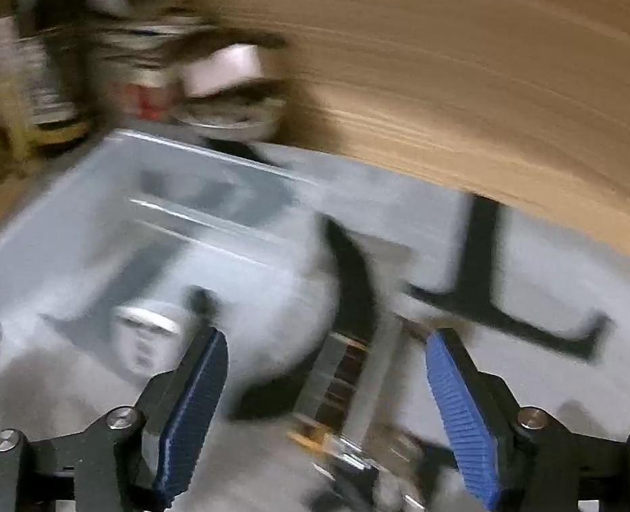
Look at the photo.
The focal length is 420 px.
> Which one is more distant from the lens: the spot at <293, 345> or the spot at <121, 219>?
spot at <121, 219>
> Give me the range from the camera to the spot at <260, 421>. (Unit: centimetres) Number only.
22
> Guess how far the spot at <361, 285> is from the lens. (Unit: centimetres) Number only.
30
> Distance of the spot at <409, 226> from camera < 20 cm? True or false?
false
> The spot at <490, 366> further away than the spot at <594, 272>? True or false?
false
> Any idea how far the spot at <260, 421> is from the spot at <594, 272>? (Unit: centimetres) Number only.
30
